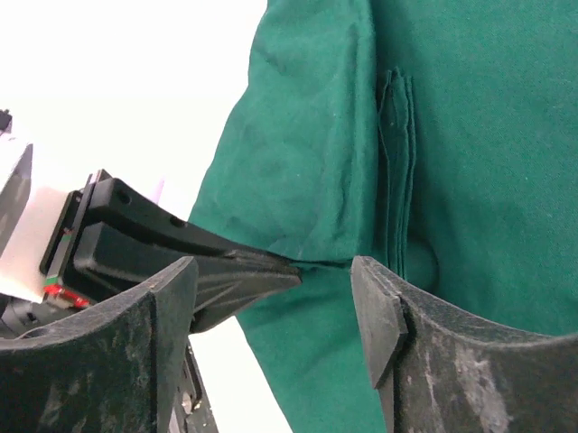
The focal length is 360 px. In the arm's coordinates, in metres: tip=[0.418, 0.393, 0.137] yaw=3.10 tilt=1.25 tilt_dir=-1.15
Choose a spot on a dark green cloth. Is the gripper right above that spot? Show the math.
Dark green cloth: at (402, 131)
Spot straight below the gripper: (424, 261)
Error right in the picture ~ -0.001 m
Error up in the picture ~ 0.080 m
Picture right, in the arm's axes = (cos(yaw), sin(yaw)) = (cos(3.10), sin(3.10)) = (-0.999, 0.042)
Picture up, in the arm's axes = (-sin(yaw), cos(yaw)) = (-0.042, -0.999)
Move = error right * picture right + error up * picture up = -0.001 * (-0.999, 0.042) + 0.080 * (-0.042, -0.999) = (-0.002, -0.080) m
Target = tip + move = (0.418, 0.393) + (-0.002, -0.080) = (0.416, 0.313) m
Length of the move = sqrt((-0.002)**2 + (-0.080)**2) = 0.080 m
Lined up (within 0.02 m)? 0.080 >= 0.02, so no
